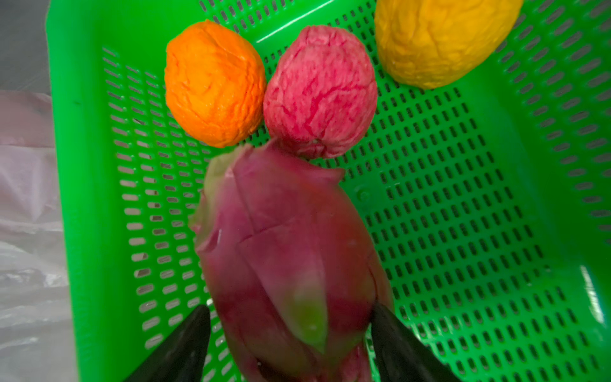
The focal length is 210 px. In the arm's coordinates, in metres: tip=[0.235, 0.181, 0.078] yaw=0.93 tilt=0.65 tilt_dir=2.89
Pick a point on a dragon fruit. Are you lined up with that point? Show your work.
Dragon fruit: at (284, 251)
Where the gripper would land, going straight down: (296, 314)
Offset right in the image ≈ 0.003 m
Offset up in the image ≈ 0.028 m
Image right, in the arm's axes = (cos(yaw), sin(yaw)) = (cos(0.93), sin(0.93)) = (0.598, 0.802)
Image up, in the arm's axes = (-sin(yaw), cos(yaw)) = (-0.802, 0.598)
Move = offset right × image right + offset up × image up = 0.003 × (0.598, 0.802) + 0.028 × (-0.802, 0.598) = (-0.021, 0.019) m
Goal = tip + move = (0.235, 0.181) + (-0.021, 0.019) = (0.214, 0.200) m
Distance to move = √((-0.021)² + 0.019²) = 0.028 m
Lined up (within 0.02 m)? 0.028 ≥ 0.02, so no
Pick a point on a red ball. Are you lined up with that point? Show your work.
Red ball: at (320, 89)
Where the gripper would land, going straight down: (296, 314)
Offset right in the image ≈ 0.010 m
Offset up in the image ≈ 0.102 m
Image right, in the arm's axes = (cos(yaw), sin(yaw)) = (cos(0.93), sin(0.93)) = (0.598, 0.802)
Image up, in the arm's axes = (-sin(yaw), cos(yaw)) = (-0.802, 0.598)
Move = offset right × image right + offset up × image up = 0.010 × (0.598, 0.802) + 0.102 × (-0.802, 0.598) = (-0.076, 0.069) m
Goal = tip + move = (0.235, 0.181) + (-0.076, 0.069) = (0.159, 0.250) m
Distance to move = √((-0.076)² + 0.069²) = 0.103 m
Lined up (within 0.02 m)? 0.103 ≥ 0.02, so no
